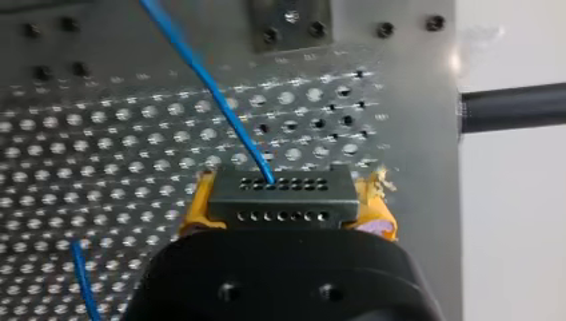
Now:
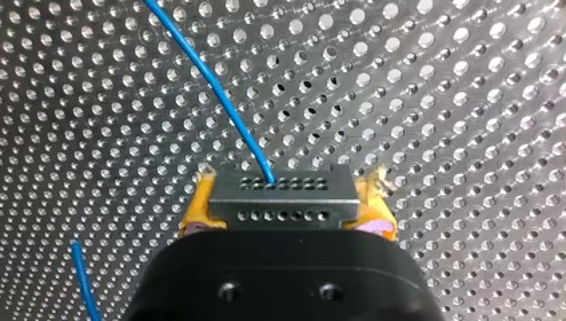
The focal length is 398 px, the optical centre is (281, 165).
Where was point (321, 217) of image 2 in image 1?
moved
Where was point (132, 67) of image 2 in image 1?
out of view
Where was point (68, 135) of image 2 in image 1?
out of view
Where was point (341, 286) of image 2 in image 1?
on the gripper
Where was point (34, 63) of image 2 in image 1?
out of view
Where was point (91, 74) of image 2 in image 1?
out of view
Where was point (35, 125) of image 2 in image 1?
out of view
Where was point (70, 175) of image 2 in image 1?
out of view
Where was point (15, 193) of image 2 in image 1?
out of view
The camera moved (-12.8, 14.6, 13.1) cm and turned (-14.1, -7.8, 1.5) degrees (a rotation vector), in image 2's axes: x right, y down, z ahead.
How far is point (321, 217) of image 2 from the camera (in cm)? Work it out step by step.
In image 1: it moved, so can't triangulate
Estimated depth ≈ 11.7 cm
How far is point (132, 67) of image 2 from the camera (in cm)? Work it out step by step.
In image 1: out of view, so can't triangulate
Estimated depth ≈ 31.0 cm
